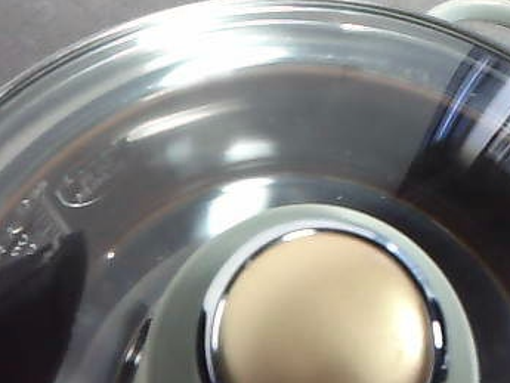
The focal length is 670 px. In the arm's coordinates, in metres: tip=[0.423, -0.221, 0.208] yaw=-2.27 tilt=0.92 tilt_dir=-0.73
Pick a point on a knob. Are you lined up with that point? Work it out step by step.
Knob: at (327, 343)
Where the gripper would land if lowered vertically: (315, 250)
Error right in the image ≈ 0.002 m
Error up in the image ≈ -0.018 m
Image right, in the arm's axes = (cos(yaw), sin(yaw)) = (cos(-2.27), sin(-2.27)) = (-0.644, -0.765)
Image up, in the arm's axes = (-sin(yaw), cos(yaw)) = (0.765, -0.644)
Move = error right * image right + error up * image up = 0.002 * (-0.644, -0.765) + (-0.018) * (0.765, -0.644) = (-0.015, 0.010) m
Goal = tip + move = (0.423, -0.221) + (-0.015, 0.010) = (0.408, -0.211) m
Length of the move = sqrt((-0.015)^2 + 0.010^2) = 0.018 m
Lined up (within 0.02 m)? 0.018 < 0.02, so yes
